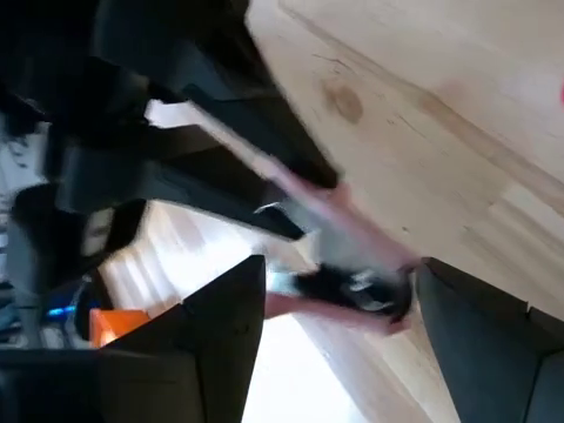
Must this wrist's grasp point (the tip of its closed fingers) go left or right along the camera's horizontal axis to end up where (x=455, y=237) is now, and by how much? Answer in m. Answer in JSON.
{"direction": "right", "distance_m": 0.072}

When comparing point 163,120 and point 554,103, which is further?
point 163,120

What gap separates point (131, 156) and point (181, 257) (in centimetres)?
31.5

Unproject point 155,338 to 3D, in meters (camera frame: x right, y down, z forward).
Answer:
(-0.021, 0.021, 0.064)

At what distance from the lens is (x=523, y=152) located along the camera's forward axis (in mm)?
165

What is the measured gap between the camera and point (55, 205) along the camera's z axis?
15.2cm

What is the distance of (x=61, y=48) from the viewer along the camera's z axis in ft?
0.402

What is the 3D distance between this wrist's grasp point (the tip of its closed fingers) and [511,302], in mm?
45

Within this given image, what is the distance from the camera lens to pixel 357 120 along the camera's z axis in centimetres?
23.4

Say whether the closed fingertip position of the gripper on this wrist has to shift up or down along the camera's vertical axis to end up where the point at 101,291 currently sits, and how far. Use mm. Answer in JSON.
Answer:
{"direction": "down", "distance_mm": 108}

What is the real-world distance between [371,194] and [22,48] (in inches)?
6.99

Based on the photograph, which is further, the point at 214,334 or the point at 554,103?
the point at 554,103

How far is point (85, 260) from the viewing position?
0.556ft

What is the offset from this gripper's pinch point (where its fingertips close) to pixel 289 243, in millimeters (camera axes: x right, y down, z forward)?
(-12, 5, 184)

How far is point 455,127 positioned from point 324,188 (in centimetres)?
11.3

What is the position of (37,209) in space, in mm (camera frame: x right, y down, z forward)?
(-90, -1, 146)

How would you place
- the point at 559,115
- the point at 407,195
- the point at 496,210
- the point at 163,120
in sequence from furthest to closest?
the point at 163,120
the point at 407,195
the point at 496,210
the point at 559,115

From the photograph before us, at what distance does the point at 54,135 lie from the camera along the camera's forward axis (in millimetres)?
132

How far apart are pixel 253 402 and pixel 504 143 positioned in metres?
0.301

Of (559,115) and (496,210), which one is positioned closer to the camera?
(559,115)

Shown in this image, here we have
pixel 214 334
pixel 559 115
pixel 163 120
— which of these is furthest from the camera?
pixel 163 120

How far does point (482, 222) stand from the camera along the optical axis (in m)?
0.181

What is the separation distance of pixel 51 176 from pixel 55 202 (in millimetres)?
17

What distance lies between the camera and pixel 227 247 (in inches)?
14.07

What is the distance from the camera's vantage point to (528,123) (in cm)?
16.3

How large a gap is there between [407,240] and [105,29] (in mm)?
175

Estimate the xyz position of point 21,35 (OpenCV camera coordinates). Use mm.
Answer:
(-78, -53, 120)
